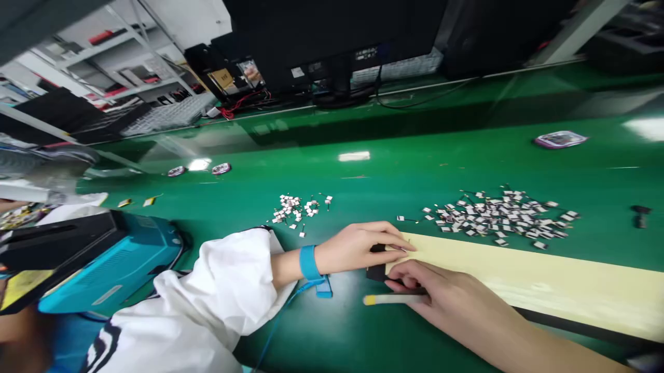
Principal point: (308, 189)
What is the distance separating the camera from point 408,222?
23.5 cm

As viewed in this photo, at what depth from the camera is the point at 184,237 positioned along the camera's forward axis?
31.3 cm

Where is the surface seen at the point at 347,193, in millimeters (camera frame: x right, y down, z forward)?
(73, 9, 302)

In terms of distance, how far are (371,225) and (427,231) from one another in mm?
86

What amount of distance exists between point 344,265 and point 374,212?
11.7 cm

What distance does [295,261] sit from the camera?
19.8cm

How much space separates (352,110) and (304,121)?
184mm

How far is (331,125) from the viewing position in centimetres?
61.9

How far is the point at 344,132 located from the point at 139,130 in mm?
927

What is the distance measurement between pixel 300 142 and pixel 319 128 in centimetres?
12.1

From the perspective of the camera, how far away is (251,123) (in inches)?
27.09

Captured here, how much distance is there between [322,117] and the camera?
584mm

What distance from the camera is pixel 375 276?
8.10 inches

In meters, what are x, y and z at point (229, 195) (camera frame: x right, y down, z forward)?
(-0.239, 0.024, 0.484)

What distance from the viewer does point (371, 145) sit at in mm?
654

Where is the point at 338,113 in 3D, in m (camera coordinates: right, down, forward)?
(0.101, -0.349, 0.552)

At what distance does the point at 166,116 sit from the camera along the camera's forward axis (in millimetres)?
735
